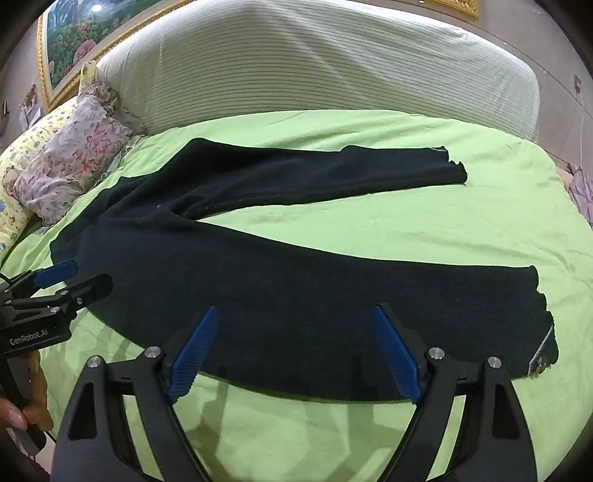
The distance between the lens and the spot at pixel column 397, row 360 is 8.3 cm.
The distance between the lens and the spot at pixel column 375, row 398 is 15.0 cm.
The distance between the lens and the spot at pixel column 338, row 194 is 30.0 cm.
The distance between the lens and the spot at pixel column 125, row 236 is 25.1 cm.
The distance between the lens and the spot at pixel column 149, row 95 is 43.8 cm.
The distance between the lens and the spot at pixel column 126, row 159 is 41.1 cm.
